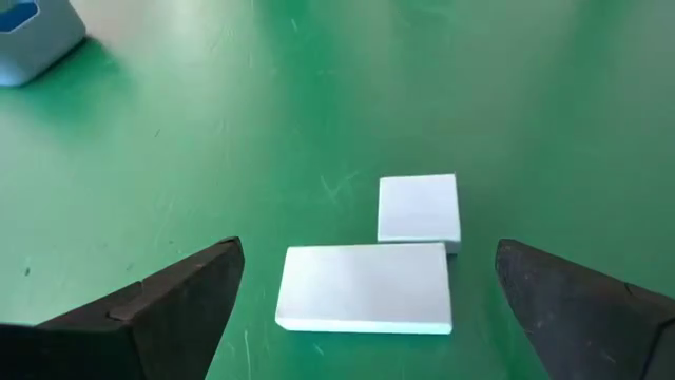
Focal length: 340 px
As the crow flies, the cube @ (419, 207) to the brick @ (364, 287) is 3.6 cm.
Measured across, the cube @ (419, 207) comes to 2.9 cm.
